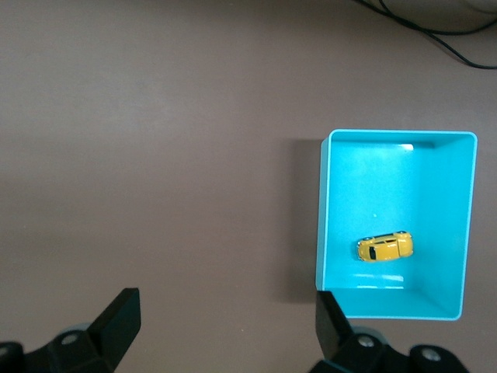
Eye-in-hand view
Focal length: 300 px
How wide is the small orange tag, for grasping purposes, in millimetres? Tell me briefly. I can't answer that: there isn't a small orange tag in the photo.
